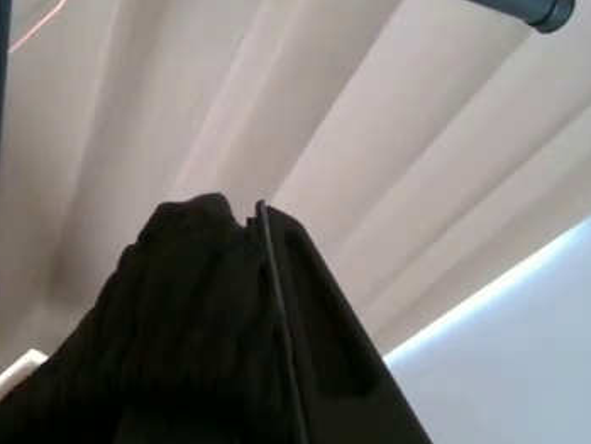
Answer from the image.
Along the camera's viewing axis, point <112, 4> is 539 mm out.
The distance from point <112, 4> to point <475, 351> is 954 mm.
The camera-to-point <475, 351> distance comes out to 1162 mm.
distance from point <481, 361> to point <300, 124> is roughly 681 mm
